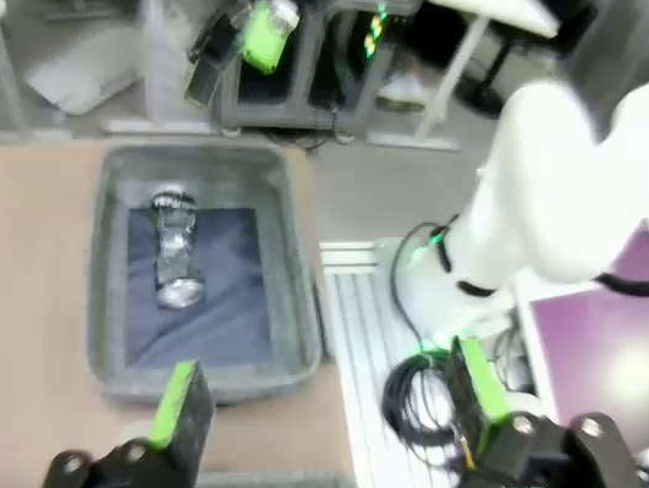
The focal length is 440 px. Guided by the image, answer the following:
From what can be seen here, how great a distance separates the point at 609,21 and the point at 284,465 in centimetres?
322.8

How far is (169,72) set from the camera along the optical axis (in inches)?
60.18

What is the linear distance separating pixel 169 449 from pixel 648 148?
1.408 feet

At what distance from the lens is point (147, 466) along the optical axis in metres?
0.087

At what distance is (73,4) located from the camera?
197.9cm

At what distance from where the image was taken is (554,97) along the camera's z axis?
421 millimetres

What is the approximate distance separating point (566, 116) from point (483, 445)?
414 millimetres

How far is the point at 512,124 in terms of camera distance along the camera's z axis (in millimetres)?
434

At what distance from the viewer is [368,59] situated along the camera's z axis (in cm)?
158.2

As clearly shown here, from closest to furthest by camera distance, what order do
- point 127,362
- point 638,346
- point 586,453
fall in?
point 586,453 < point 127,362 < point 638,346

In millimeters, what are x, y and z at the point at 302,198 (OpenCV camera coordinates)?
(-30, -62, 604)

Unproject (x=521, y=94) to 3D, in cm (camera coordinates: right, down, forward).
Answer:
(21.9, -16.5, 44.0)

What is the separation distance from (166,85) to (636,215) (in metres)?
1.626

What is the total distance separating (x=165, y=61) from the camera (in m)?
1.485

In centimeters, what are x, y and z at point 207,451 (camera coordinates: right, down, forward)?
(-12.0, 21.3, 41.0)

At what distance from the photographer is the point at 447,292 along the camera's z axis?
0.600 meters

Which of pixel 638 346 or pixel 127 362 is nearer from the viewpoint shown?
pixel 127 362

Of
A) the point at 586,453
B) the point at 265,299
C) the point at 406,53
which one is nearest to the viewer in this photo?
the point at 586,453

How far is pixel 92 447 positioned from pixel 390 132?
1842mm

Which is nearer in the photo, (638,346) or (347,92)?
(638,346)

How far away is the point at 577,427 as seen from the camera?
88 millimetres

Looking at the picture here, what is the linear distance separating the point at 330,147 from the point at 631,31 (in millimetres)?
2225

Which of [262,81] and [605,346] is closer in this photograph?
[605,346]
